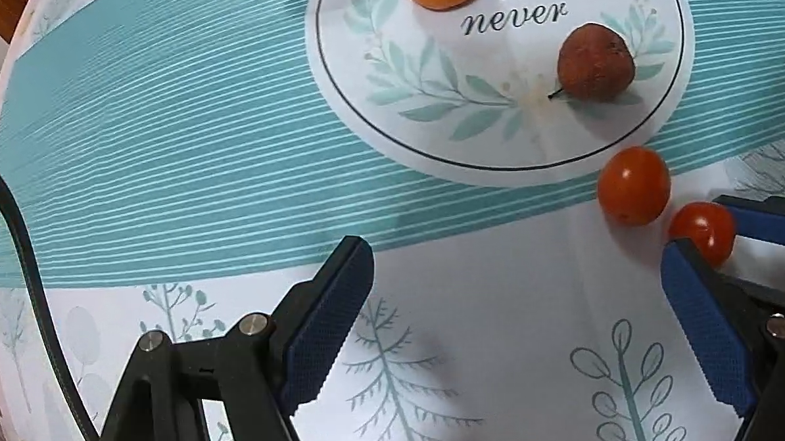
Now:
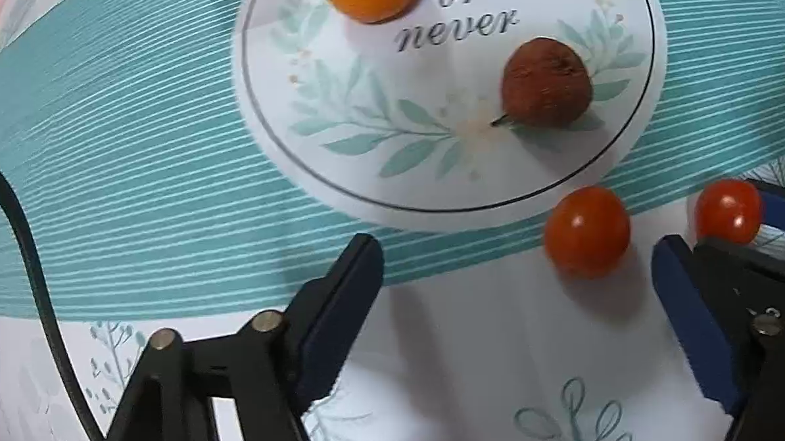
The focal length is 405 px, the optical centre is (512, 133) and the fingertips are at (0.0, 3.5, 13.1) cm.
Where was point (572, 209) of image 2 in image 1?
[621, 164]
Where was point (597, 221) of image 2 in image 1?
[643, 174]
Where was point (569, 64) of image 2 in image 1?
[616, 45]
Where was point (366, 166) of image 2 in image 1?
[438, 131]
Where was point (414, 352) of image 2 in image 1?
[477, 296]
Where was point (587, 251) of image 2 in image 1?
[635, 200]
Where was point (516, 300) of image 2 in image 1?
[572, 247]
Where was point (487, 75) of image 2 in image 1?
[543, 57]
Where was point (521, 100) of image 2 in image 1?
[577, 74]
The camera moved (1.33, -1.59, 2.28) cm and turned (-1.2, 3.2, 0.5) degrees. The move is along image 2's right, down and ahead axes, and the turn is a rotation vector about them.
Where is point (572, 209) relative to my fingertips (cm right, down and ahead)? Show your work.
In image 1: (621, 164)
Lens distortion: small
Corrected for the turn = (621, 164) rotated by (1.2, -3.2, -0.5) degrees = (597, 154)
Shift in y = 154 − 209 = -55 px
Pixels from centre = 154 − 133 = 21 px
Depth = (focal length × move down − pixels from centre × move ahead) ÷ shift = (405 × (-1.59) − 21 × 2.28) ÷ (-55) = (-643.95 − 47.88) ÷ (-55) = -691.83 ÷ (-55) = 12.6 cm
Right of the camera = (x − centre x) × depth ÷ focal length = (572 − 512) × 12.6 ÷ 405 = 1.9 cm
Down from the camera = (y − centre y) × depth ÷ focal length = (209 − 133) × 12.6 ÷ 405 = 2.4 cm
From the fingertips = (right, down, depth) − fingertips = (1.9, 2.4, 12.6) − (0.0, 3.5, 13.1) = (1.9, -1.1, -0.5) cm
Between the fingers? maybe
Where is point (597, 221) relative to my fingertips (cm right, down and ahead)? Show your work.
In image 1: (643, 174)
Lens distortion: small
Corrected for the turn = (643, 174) rotated by (1.2, -3.2, -0.5) degrees = (619, 164)
Shift in y = 164 − 221 = -57 px
Pixels from centre = 164 − 133 = 31 px
Depth = (focal length × move down − pixels from centre × move ahead) ÷ shift = (405 × (-1.59) − 31 × 2.28) ÷ (-57) = (-643.95 − 70.68) ÷ (-57) = -714.63 ÷ (-57) = 12.5 cm
Right of the camera = (x − centre x) × depth ÷ focal length = (597 − 512) × 12.5 ÷ 405 = 2.6 cm
Down from the camera = (y − centre y) × depth ÷ focal length = (221 − 133) × 12.5 ÷ 405 = 2.7 cm
From the fingertips = (right, down, depth) − fingertips = (2.6, 2.7, 12.5) − (0.0, 3.5, 13.1) = (2.6, -0.8, -0.6) cm
Between the fingers? maybe
